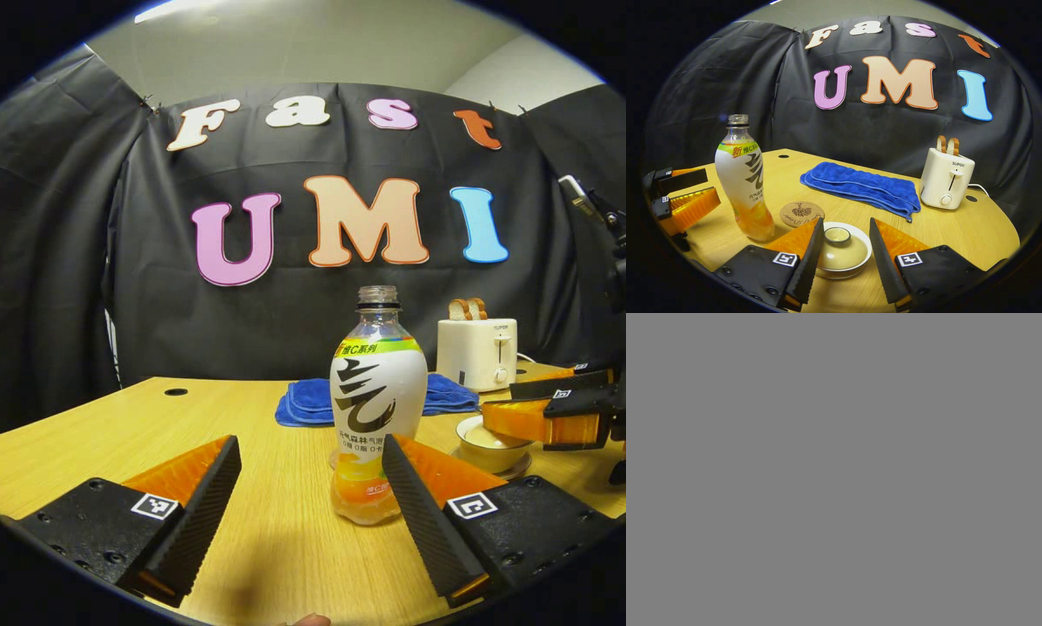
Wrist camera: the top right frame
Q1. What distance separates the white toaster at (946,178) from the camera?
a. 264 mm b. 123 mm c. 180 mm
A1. a

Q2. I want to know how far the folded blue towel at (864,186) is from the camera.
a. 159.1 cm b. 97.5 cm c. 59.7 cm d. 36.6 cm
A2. d

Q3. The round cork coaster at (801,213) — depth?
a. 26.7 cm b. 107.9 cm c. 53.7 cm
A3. a

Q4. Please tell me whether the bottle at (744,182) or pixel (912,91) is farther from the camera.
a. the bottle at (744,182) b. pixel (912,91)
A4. b

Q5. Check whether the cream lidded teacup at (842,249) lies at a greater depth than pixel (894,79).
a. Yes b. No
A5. b

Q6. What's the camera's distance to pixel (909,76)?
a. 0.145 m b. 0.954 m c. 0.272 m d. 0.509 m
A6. d

